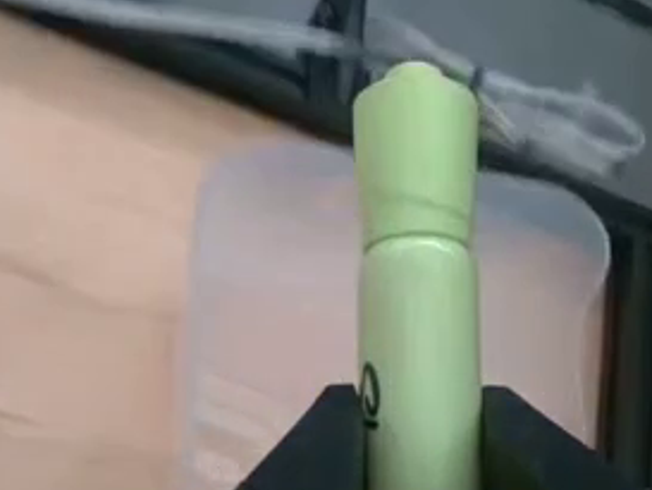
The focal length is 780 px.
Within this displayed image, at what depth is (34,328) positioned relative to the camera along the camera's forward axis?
26.7cm

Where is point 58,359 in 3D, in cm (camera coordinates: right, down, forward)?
(-9.1, 3.9, 26.5)

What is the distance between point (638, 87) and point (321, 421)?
1.799 m

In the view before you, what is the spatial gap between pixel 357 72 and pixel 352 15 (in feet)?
0.080

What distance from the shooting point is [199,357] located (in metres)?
0.282

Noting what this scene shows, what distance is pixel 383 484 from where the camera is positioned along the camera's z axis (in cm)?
9.0

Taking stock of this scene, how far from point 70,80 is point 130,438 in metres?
0.143

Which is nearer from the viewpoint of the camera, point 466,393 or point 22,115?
point 466,393

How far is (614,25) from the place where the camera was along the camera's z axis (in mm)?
1773

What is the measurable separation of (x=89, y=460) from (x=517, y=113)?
23.0 centimetres

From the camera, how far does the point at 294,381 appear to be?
0.289m

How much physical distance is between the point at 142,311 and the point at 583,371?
189mm

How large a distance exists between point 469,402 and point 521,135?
266 millimetres

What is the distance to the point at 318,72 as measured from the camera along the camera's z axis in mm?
316

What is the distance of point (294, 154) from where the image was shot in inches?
13.01

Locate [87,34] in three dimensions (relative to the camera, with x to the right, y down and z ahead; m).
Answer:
(-0.094, -0.082, 0.316)

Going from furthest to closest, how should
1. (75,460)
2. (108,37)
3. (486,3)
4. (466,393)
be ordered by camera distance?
(486,3) > (108,37) > (75,460) > (466,393)

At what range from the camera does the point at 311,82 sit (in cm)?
31.7

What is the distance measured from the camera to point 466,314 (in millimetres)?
100

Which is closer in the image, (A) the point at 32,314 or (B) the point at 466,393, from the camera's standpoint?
(B) the point at 466,393

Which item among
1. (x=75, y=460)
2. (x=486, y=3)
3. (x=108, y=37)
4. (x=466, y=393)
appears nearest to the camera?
(x=466, y=393)

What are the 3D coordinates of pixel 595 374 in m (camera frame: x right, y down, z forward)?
(0.119, 0.057, 0.334)

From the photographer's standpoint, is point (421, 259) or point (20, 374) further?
point (20, 374)
